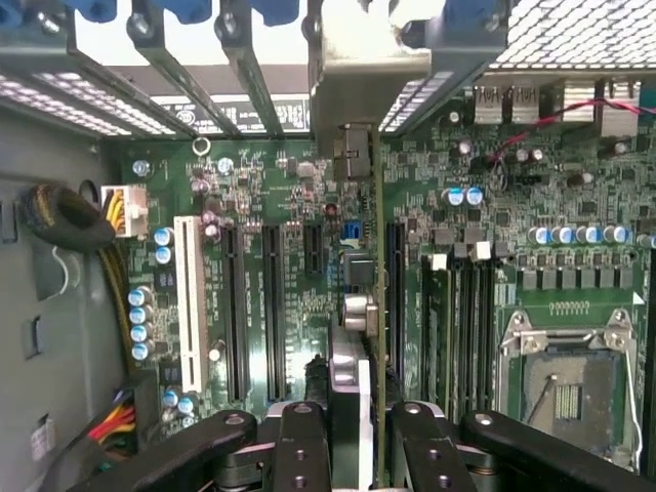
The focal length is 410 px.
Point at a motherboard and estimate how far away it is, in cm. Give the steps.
Position in the image: (518, 253)
Opposite edges: (130, 281), (647, 294)
Span in the image = √((647 − 130)² + (294 − 281)²) = 517 px
Physical span ≈ 27.3 cm
Distance from the camera = focal length × physical span / span in the image = 410 × 27.3 / 517 = 21.6 cm
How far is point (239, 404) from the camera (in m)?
0.21
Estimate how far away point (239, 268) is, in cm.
20.2
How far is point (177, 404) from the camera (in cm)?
20.6
